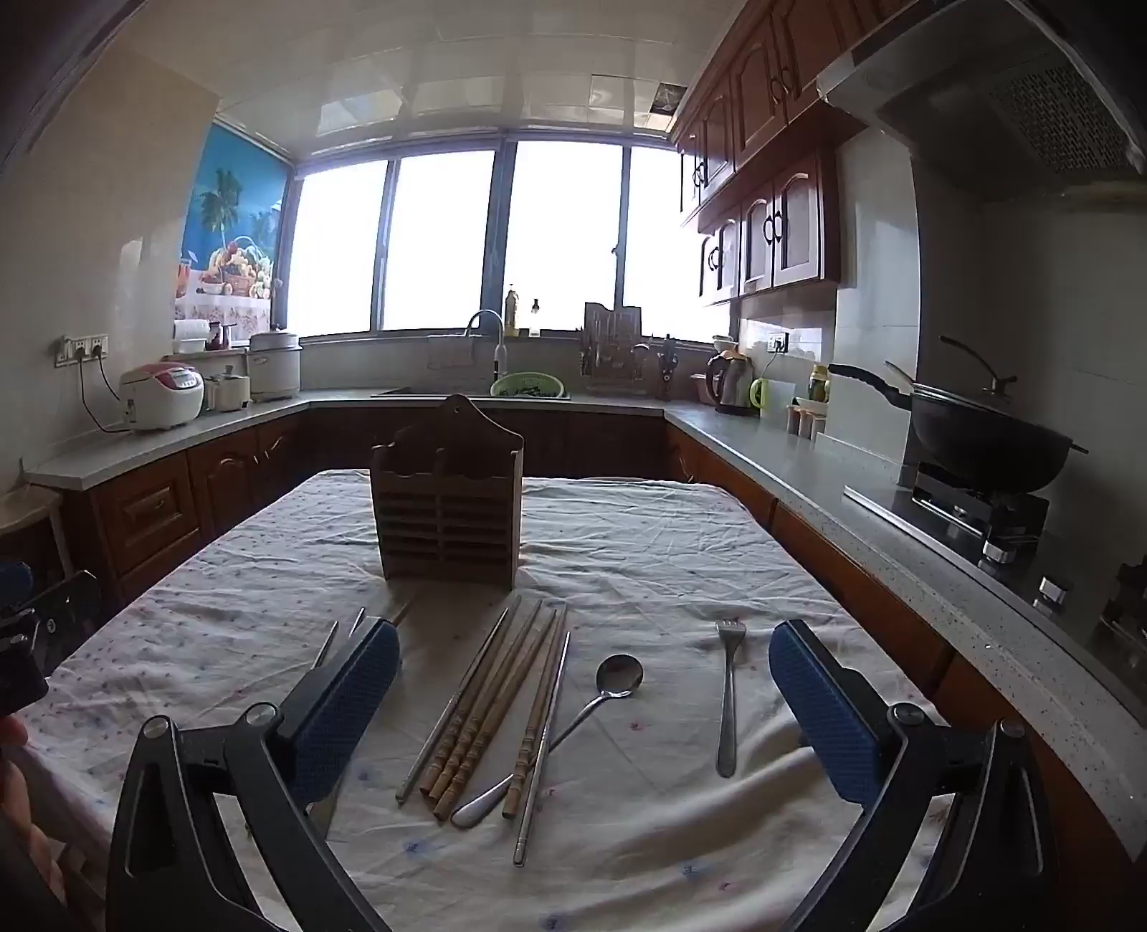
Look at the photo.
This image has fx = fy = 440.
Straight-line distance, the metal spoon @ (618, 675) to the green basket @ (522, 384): 169.9 cm.
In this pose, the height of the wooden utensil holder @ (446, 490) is 15.6 cm.
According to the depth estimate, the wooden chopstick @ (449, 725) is 24.9 cm from the camera.
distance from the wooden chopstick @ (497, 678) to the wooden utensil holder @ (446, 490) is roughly 18.2 cm
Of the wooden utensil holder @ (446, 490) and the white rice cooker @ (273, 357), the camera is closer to the wooden utensil holder.
